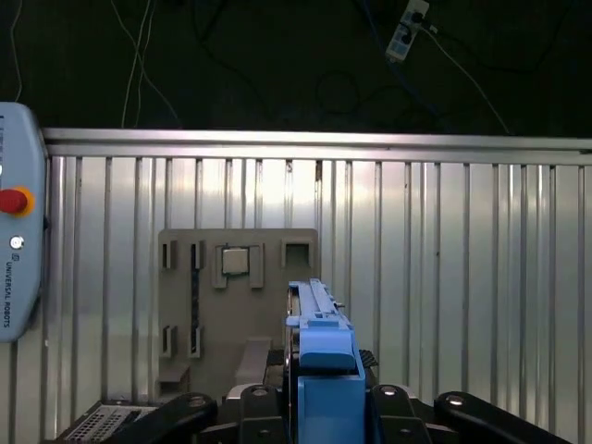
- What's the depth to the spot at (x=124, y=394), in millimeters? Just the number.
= 481
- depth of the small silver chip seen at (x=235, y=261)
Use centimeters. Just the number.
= 47
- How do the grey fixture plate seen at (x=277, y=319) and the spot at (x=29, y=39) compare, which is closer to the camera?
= grey fixture plate seen at (x=277, y=319)
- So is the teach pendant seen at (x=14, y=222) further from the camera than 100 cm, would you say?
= No
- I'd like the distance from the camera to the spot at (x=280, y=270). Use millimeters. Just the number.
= 477
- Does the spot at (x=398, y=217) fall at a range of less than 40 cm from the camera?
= No
